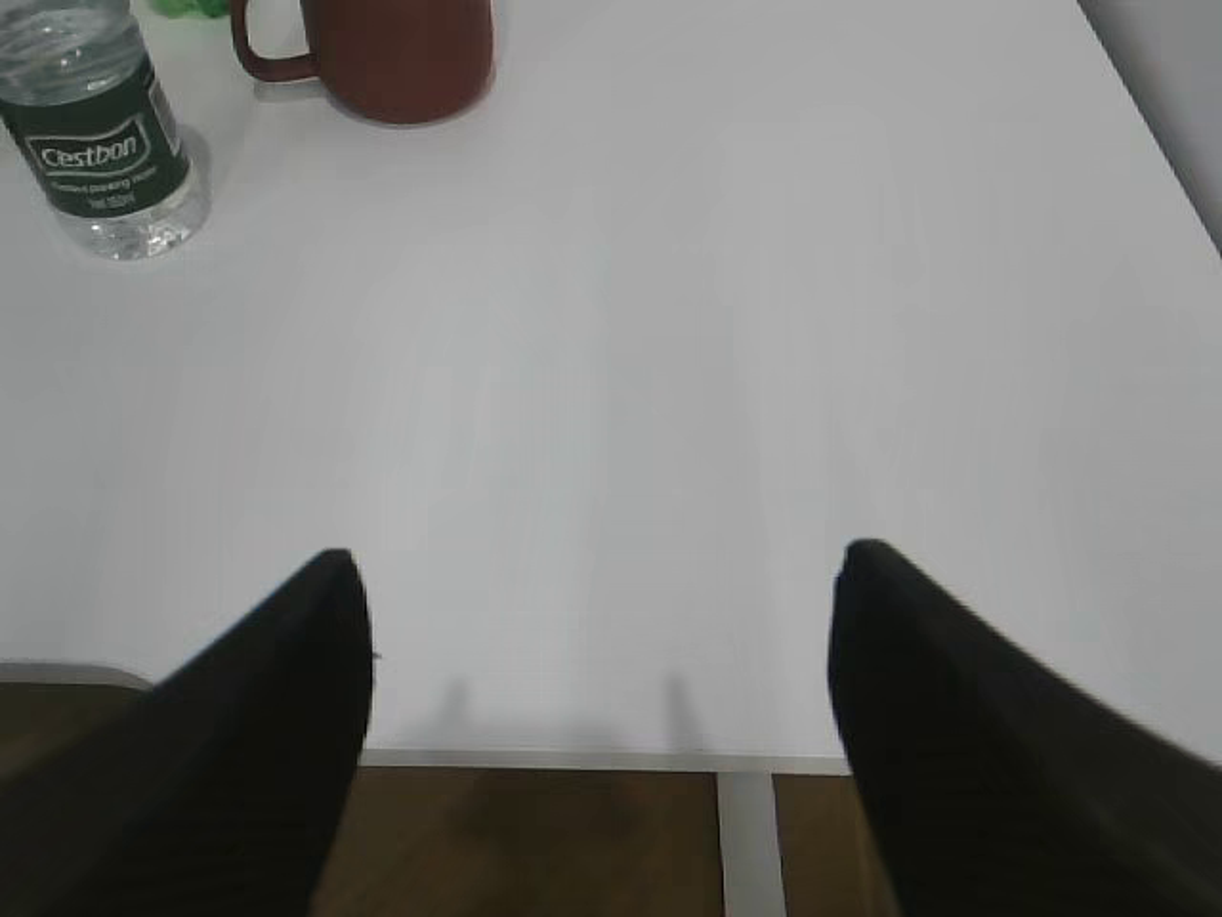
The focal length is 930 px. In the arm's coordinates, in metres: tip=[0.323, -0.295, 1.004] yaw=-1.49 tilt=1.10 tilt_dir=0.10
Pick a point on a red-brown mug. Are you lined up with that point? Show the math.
Red-brown mug: pixel (384, 52)
Spot straight below the gripper: (626, 910)
Gap right in the image ≈ -0.092 m
Gap up in the image ≈ 0.325 m
Image right, in the arm's axes = (cos(yaw), sin(yaw)) = (cos(-1.49), sin(-1.49)) = (0.081, -0.997)
Image up, in the arm's axes = (-sin(yaw), cos(yaw)) = (0.997, 0.081)
Move = gap right · image right + gap up · image up = -0.092 · (0.081, -0.997) + 0.325 · (0.997, 0.081) = (0.317, 0.118) m
New position = tip + move = (0.323, -0.295) + (0.317, 0.118) = (0.640, -0.177) m
Length of the move = √(0.317² + 0.118²) = 0.338 m
Lined up (within 0.02 m)? 0.338 ≥ 0.02, so no
